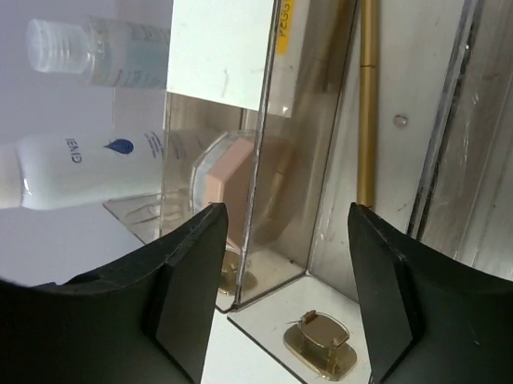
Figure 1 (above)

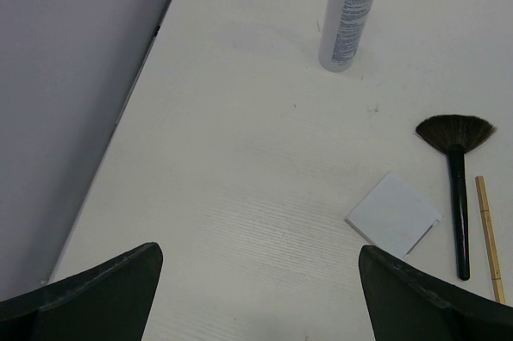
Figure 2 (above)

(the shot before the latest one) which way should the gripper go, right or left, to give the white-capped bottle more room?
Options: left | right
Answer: right
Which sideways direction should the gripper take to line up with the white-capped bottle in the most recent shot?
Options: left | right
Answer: right
